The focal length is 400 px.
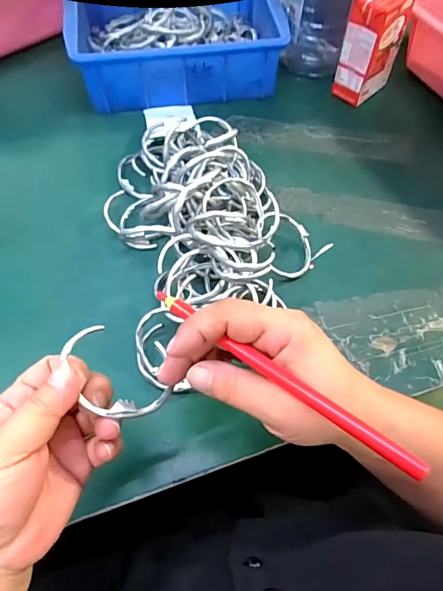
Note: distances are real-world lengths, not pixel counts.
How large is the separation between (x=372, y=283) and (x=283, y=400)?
0.717ft

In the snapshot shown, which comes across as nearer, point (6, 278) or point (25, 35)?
point (6, 278)

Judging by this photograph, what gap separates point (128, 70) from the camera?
453 millimetres

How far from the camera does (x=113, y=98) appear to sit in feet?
1.56

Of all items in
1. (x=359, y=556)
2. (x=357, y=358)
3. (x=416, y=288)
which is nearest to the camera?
(x=359, y=556)

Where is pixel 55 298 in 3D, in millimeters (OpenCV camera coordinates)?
(-153, 3, 376)

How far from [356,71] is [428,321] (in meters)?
0.30

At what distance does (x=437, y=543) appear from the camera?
20.5 cm

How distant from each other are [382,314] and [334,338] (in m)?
0.05

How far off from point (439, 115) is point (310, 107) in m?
0.15

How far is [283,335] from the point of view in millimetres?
211

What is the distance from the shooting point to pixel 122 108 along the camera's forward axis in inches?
19.12

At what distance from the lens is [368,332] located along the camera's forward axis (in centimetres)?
35.5

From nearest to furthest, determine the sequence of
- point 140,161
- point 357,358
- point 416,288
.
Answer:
point 357,358, point 416,288, point 140,161

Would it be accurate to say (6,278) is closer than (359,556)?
No

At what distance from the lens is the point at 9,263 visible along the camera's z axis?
15.63 inches

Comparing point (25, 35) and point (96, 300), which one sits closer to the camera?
point (96, 300)

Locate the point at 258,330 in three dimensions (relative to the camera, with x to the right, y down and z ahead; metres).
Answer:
(0.019, 0.018, 0.210)

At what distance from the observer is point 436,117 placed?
487 mm

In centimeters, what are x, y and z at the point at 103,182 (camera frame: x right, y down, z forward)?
(-12.7, -12.1, 44.1)

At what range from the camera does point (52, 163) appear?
1.522 feet

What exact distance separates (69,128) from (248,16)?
0.947 feet
